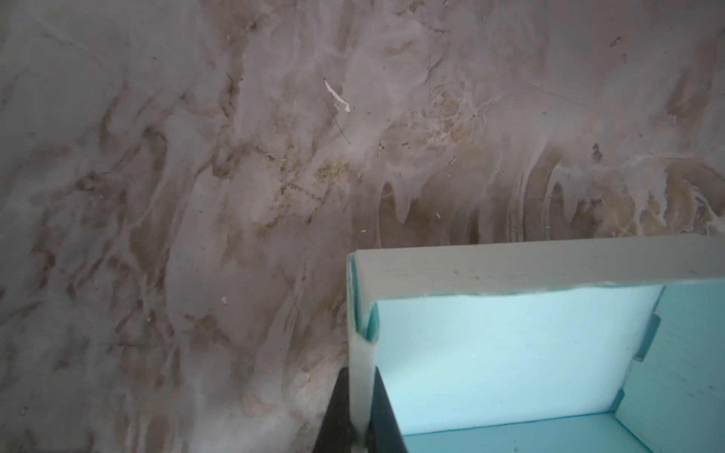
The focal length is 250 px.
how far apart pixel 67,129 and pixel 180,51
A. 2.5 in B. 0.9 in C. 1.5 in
A. 2.5 in

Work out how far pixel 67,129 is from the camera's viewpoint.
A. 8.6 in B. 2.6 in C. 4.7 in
C. 4.7 in

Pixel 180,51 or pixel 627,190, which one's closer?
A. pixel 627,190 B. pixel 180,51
B. pixel 180,51

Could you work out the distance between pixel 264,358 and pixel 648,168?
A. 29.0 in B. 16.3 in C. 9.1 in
C. 9.1 in

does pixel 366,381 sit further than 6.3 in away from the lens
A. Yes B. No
B. No

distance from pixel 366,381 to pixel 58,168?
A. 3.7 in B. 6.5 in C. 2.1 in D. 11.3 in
B. 6.5 in

